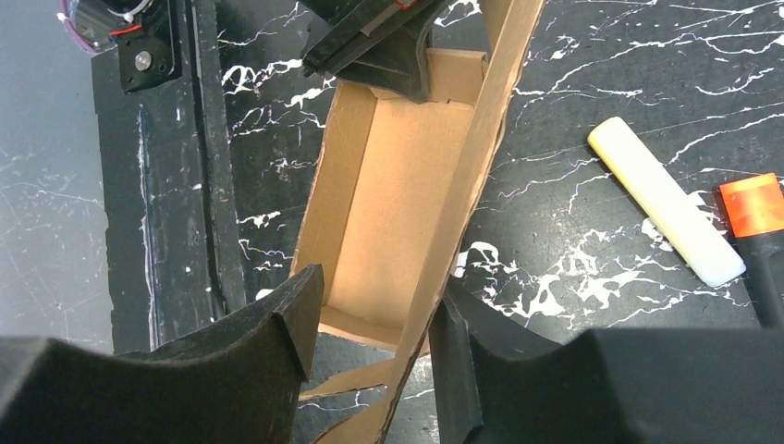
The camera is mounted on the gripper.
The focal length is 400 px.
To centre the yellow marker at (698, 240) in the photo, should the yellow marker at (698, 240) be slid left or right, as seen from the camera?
Left
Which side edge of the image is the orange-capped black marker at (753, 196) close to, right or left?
Right
